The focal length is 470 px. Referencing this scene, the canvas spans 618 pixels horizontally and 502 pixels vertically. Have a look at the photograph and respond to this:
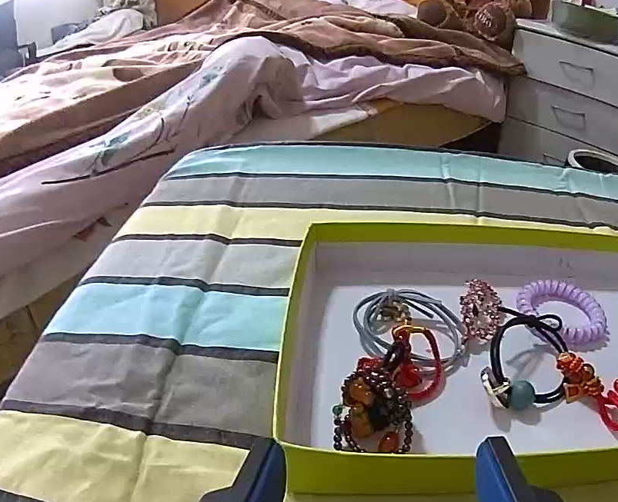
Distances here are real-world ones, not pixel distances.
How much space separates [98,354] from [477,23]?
1.34 metres

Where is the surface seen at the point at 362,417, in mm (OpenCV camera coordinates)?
(20, 66, 178)

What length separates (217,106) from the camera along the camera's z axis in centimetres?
70.5

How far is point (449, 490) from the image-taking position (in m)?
0.16

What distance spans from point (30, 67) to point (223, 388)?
76.10 inches

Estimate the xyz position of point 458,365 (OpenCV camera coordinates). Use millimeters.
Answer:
(72, 55, 215)

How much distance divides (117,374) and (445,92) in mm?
1030

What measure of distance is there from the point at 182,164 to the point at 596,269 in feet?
1.20

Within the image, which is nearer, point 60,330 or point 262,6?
point 60,330

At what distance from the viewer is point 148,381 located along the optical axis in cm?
21.4

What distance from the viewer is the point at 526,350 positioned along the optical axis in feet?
0.72

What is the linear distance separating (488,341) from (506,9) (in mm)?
1264

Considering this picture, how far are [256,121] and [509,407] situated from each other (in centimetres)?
74.7

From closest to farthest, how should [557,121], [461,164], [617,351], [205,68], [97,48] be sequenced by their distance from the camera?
1. [617,351]
2. [461,164]
3. [205,68]
4. [557,121]
5. [97,48]

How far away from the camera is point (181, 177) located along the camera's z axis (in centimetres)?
41.4

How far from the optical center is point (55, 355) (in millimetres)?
234

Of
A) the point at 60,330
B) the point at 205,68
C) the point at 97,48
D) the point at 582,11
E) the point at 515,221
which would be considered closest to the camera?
the point at 60,330

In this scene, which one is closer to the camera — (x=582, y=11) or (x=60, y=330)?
(x=60, y=330)

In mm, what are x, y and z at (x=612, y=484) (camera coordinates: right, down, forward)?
(128, 97, 153)

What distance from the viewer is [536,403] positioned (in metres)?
0.19

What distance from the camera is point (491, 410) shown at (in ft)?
0.63

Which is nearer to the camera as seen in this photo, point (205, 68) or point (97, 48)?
point (205, 68)

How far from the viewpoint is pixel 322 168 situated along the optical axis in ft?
1.33
